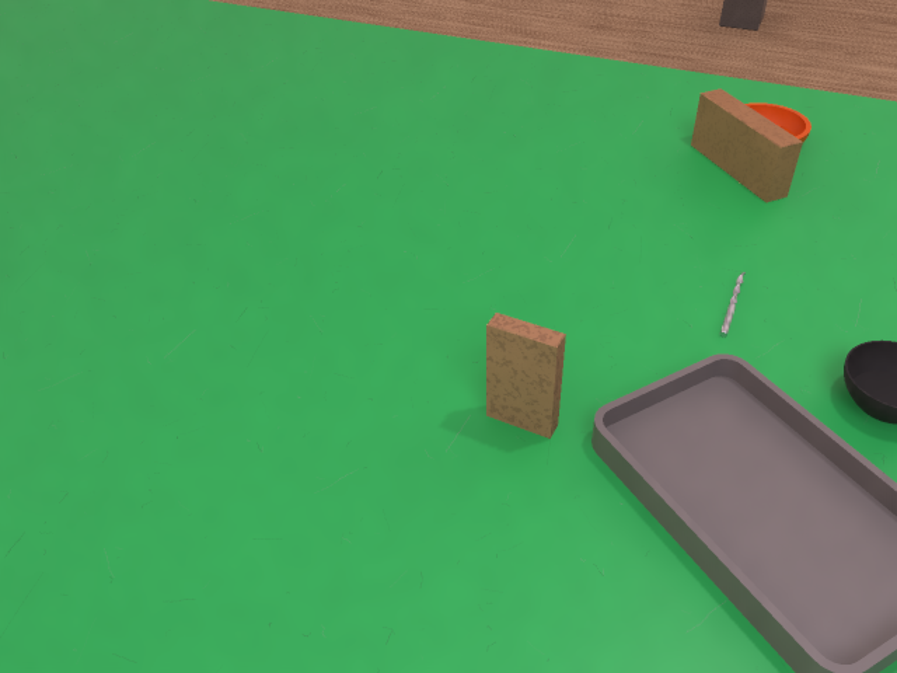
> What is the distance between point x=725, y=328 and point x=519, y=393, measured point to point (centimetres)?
16.1 cm
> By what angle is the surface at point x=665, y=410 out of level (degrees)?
1 deg
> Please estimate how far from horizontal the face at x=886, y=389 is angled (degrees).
0 deg
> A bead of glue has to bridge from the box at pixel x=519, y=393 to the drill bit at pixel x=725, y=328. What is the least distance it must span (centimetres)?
13.5 cm
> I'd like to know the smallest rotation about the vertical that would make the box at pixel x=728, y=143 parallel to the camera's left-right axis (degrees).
68 deg
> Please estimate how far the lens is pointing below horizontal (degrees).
42 deg
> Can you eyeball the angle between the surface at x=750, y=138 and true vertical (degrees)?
1 deg
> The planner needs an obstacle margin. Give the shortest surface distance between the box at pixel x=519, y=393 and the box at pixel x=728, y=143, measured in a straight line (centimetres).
29.8 cm
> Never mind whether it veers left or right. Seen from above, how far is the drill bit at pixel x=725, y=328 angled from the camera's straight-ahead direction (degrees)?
26 deg
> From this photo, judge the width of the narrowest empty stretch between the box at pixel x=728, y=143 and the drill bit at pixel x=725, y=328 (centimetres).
10.3 cm
